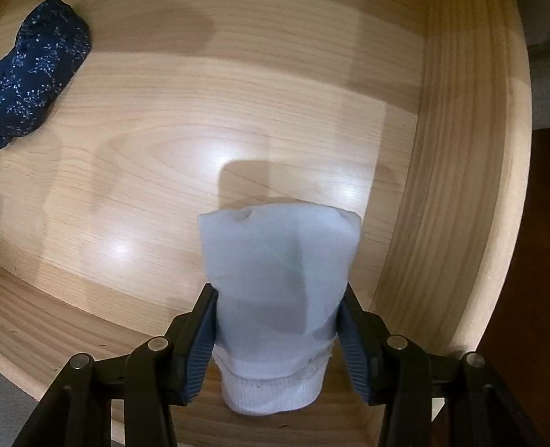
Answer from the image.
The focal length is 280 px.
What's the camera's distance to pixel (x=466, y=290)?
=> 9.5 cm or so.
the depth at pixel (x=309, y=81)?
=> Somewhere near 15.3 cm.
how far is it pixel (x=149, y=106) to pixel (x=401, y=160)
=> That's roughly 16.5 cm.
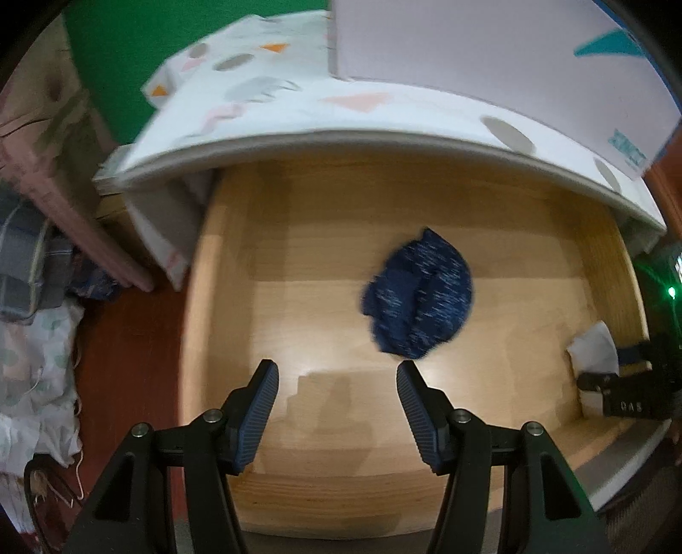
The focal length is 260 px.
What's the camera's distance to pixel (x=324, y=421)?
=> 18.1 cm or so.
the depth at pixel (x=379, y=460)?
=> Somewhere near 17.0 cm.
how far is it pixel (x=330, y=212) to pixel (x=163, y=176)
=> That's roughly 16.8 cm.
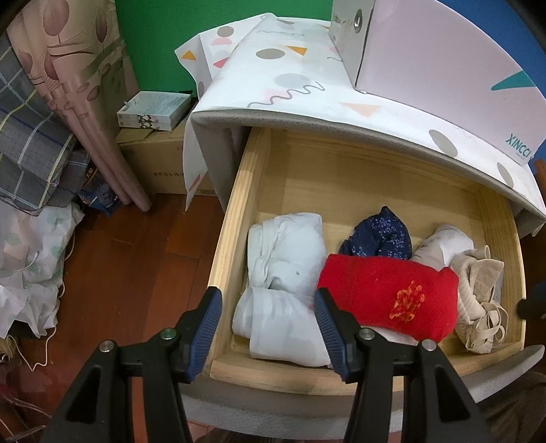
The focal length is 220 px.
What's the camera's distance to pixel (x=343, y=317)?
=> 8.5 cm or so.
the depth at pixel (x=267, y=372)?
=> Somewhere near 12.6 cm.
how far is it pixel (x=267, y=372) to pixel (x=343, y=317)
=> That's roughly 8.3 cm.
